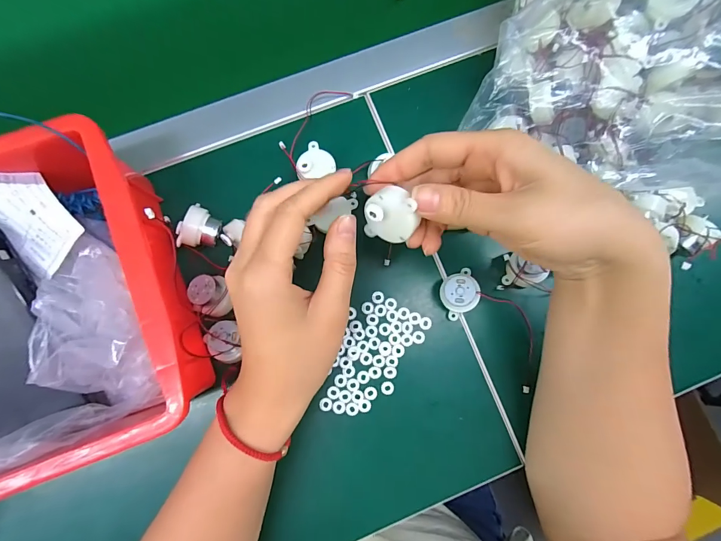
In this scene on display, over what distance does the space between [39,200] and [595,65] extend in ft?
1.32

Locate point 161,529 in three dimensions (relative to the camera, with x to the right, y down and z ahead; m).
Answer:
(-0.126, 0.163, 0.223)

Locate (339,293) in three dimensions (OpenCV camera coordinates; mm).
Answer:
(-12, 13, 204)

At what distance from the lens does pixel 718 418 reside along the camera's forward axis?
0.92 metres

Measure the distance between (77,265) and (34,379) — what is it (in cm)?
7.5

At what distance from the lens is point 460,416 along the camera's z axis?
0.961ft

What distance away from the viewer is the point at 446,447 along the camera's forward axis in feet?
0.94

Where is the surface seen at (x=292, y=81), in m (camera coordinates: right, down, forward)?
(-0.061, -0.170, 0.317)

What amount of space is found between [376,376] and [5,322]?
0.26 m

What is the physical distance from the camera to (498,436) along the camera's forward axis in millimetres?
292

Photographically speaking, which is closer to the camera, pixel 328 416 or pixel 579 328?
pixel 579 328

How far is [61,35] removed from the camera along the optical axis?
0.46m

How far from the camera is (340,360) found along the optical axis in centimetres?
29.4

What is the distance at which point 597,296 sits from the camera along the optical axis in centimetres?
20.5

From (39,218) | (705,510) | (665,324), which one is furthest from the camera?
(705,510)

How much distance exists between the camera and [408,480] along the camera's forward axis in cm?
28.2

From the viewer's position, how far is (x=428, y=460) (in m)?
0.28

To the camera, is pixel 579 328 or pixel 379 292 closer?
pixel 579 328

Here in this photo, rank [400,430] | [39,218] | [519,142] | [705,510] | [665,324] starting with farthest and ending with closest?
[705,510] > [400,430] > [39,218] > [665,324] > [519,142]

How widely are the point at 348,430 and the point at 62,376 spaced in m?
0.20

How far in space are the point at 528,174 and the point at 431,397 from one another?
0.638 ft

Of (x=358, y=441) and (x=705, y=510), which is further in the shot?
(x=705, y=510)

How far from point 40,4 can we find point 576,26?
23.99 inches
